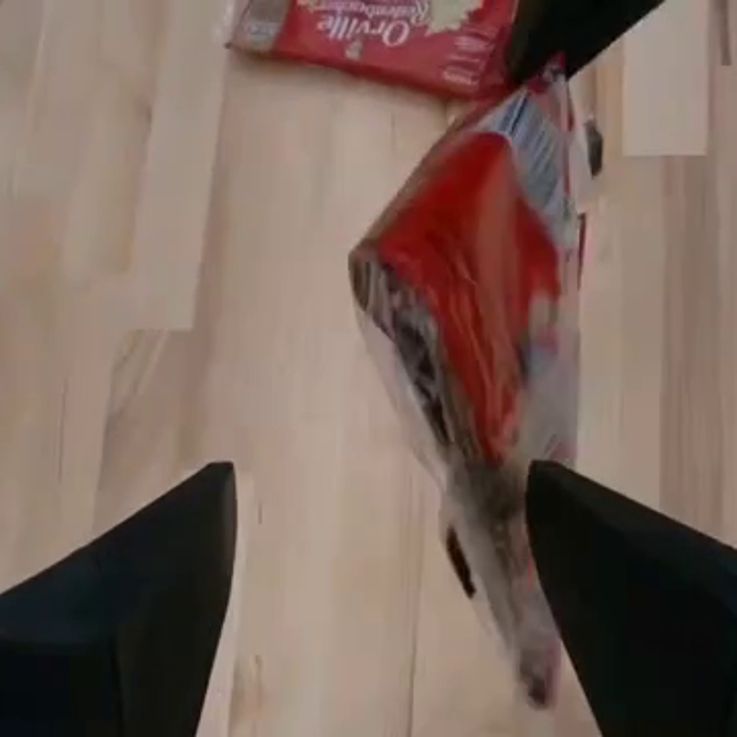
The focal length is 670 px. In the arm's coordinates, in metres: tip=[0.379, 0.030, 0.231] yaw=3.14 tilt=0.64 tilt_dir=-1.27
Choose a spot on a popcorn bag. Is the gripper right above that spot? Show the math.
Popcorn bag: at (465, 258)
Spot straight below the gripper: (449, 522)
Gap right in the picture ≈ 0.014 m
Gap up in the picture ≈ 0.033 m
Picture right, in the arm's axes = (cos(yaw), sin(yaw)) = (cos(3.14), sin(3.14)) = (-1.000, 0.002)
Picture up, in the arm's axes = (-sin(yaw), cos(yaw)) = (-0.002, -1.000)
Move = gap right × picture right + gap up × picture up = 0.014 × (-1.000, 0.002) + 0.033 × (-0.002, -1.000) = (-0.014, -0.033) m
New position = tip + move = (0.379, 0.030) + (-0.014, -0.033) = (0.365, -0.003) m
Length of the move = √((-0.014)² + (-0.033)²) = 0.036 m
Lined up (within 0.02 m)? 0.036 ≥ 0.02, so no
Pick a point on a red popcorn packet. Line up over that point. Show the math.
Red popcorn packet: at (424, 44)
Spot straight below the gripper: (449, 522)
Gap right in the picture ≈ 0.000 m
Gap up in the picture ≈ 0.267 m
Picture right, in the arm's axes = (cos(yaw), sin(yaw)) = (cos(3.14), sin(3.14)) = (-1.000, 0.002)
Picture up, in the arm's axes = (-sin(yaw), cos(yaw)) = (-0.002, -1.000)
Move = gap right × picture right + gap up × picture up = 0.000 × (-1.000, 0.002) + 0.267 × (-0.002, -1.000) = (-0.001, -0.267) m
New position = tip + move = (0.379, 0.030) + (-0.001, -0.267) = (0.378, -0.237) m
Length of the move = √((-0.001)² + (-0.267)²) = 0.267 m
Already lined up (within 0.02 m)? 0.267 ≥ 0.02, so no
